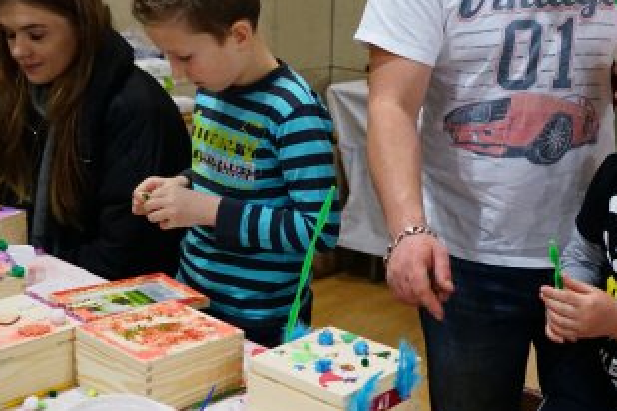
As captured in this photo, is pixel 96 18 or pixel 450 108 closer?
pixel 450 108

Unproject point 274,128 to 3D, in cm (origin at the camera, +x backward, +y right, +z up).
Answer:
(-188, -6, 15)

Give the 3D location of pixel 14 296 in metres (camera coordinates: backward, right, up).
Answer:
(-1.70, -0.49, -0.15)

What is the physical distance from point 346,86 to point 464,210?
2419 mm

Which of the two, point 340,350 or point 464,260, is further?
point 464,260

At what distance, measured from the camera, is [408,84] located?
5.59ft

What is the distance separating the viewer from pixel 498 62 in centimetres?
172

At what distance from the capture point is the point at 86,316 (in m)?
1.59

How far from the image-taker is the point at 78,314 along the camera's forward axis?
5.26 feet

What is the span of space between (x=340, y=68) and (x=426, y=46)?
3.57 metres

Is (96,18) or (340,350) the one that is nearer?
(340,350)

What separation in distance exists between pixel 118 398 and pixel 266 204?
58cm

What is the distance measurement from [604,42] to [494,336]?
58 cm

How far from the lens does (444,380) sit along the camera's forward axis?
1877mm

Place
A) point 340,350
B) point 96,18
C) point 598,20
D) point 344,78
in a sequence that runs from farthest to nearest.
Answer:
point 344,78, point 96,18, point 598,20, point 340,350

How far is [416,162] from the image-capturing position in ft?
5.53

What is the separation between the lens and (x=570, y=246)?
1692 millimetres

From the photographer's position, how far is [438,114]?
5.93 ft

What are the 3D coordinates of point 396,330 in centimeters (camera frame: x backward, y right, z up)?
(-393, 35, -50)

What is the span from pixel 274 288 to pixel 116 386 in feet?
1.78

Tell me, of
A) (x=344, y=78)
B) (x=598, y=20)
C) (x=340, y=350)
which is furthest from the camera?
(x=344, y=78)

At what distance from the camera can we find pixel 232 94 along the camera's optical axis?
75.7 inches

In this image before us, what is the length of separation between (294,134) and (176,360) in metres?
0.57
